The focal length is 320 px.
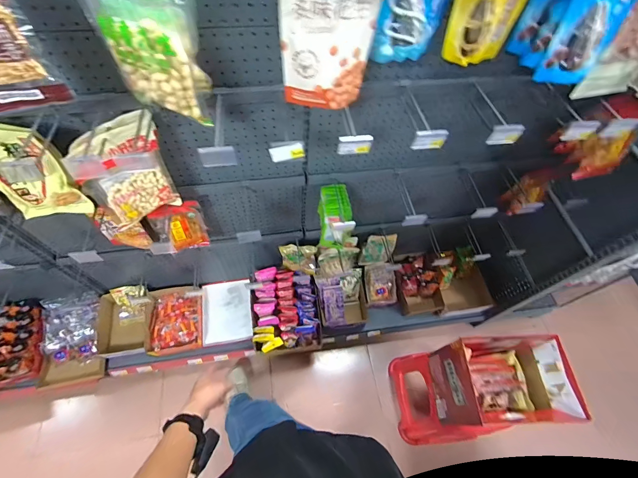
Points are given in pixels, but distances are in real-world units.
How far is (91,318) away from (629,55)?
1915 mm

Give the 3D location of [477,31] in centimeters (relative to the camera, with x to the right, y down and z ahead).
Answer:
(29.6, -38.8, 59.0)

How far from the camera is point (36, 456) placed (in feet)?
4.687

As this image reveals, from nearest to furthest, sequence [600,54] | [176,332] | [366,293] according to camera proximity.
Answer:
[600,54]
[176,332]
[366,293]

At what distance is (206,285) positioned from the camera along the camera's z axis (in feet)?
5.014

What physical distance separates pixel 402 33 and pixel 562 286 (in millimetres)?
1340

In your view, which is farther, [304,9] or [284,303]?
[284,303]

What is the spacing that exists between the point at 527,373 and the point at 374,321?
63.1cm

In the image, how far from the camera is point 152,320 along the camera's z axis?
1.389m

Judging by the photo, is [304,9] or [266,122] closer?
[304,9]

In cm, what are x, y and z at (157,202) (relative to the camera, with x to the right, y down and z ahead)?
(-39.2, -8.9, 76.4)

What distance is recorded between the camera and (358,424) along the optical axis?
1.495 meters

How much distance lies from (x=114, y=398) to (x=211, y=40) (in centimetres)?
158.9

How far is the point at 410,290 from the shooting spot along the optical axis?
1513 millimetres

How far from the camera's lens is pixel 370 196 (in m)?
1.102

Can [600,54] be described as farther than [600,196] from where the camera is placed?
No

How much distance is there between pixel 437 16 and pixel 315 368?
57.20 inches

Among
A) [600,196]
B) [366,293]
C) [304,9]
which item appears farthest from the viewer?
[366,293]

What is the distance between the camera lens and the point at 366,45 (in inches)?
21.24

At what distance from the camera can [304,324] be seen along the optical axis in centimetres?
134.6

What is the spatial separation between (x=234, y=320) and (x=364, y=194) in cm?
86.0

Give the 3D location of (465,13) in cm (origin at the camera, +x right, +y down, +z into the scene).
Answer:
(26.5, -40.8, 57.1)

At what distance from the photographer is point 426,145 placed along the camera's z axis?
64.0 centimetres
